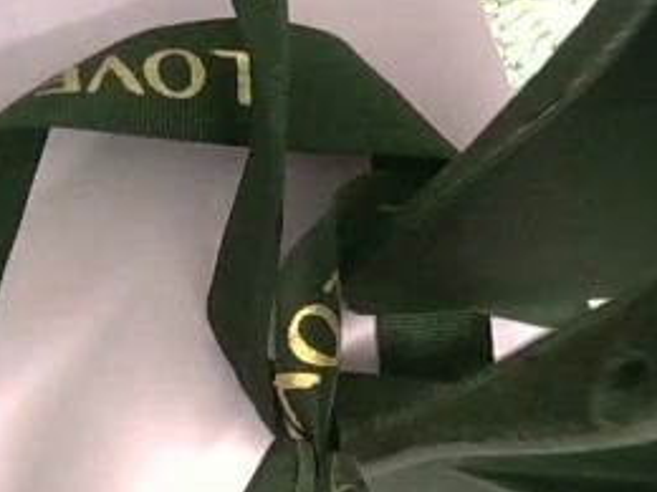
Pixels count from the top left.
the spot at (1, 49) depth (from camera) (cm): 18
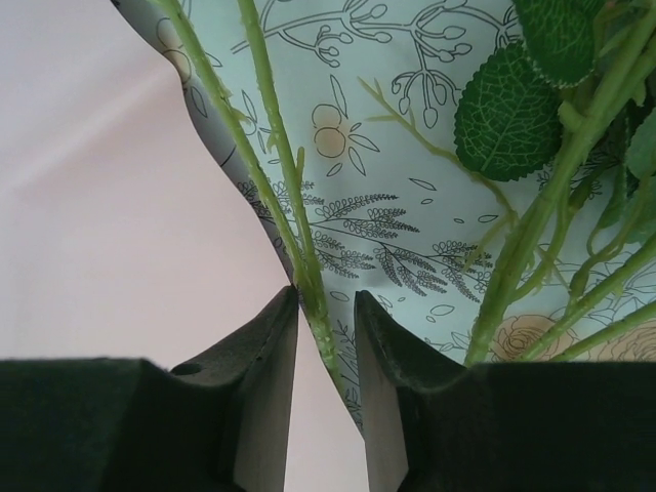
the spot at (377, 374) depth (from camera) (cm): 7
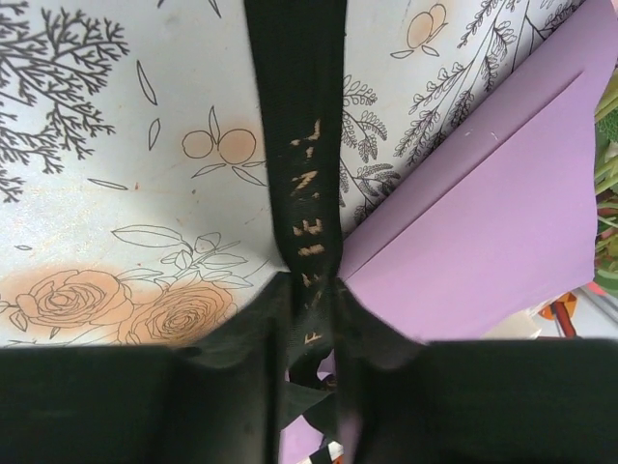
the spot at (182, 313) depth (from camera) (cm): 14
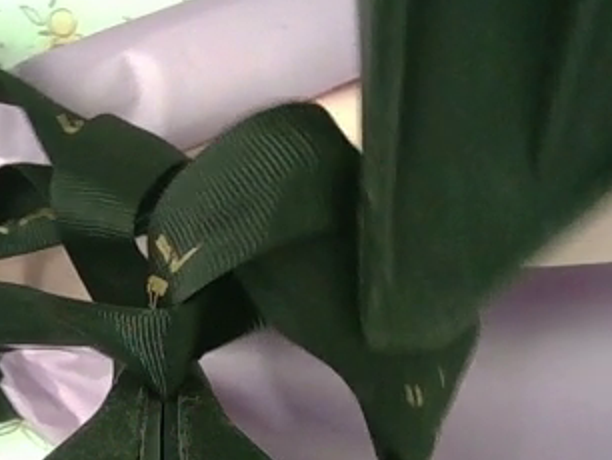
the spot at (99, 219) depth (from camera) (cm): 13
